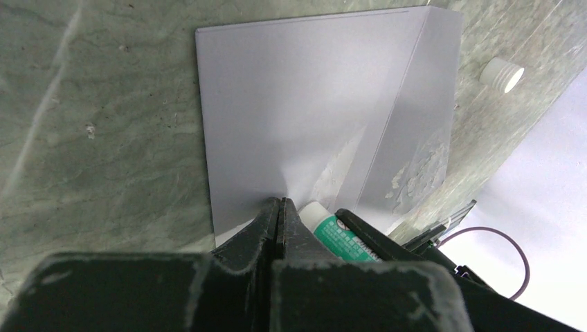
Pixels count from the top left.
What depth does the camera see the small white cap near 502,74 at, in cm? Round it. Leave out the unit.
22
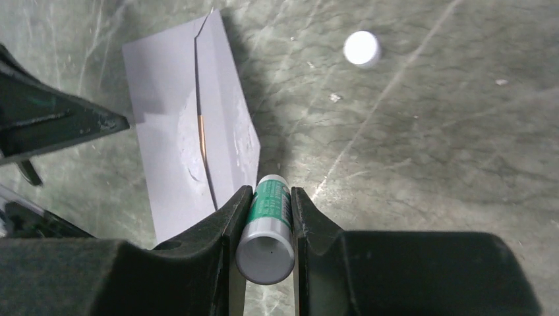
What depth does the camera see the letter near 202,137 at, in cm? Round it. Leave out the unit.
26
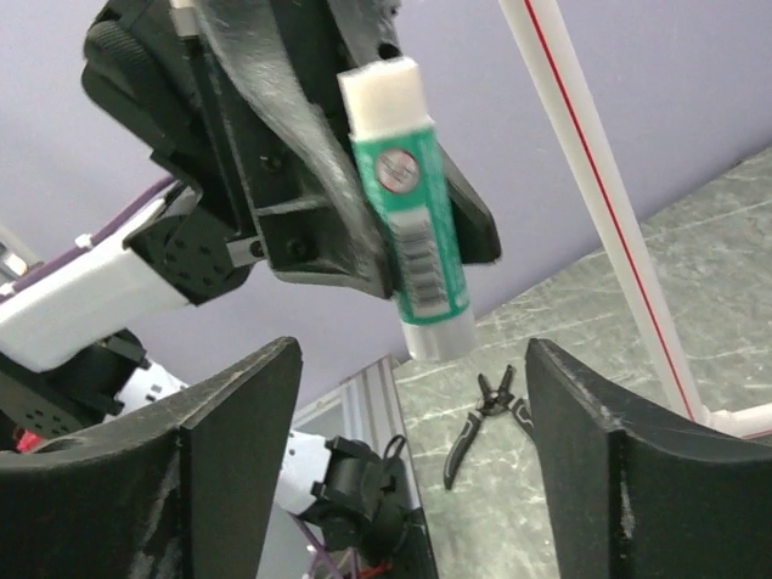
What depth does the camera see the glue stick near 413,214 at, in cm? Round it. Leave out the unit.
12
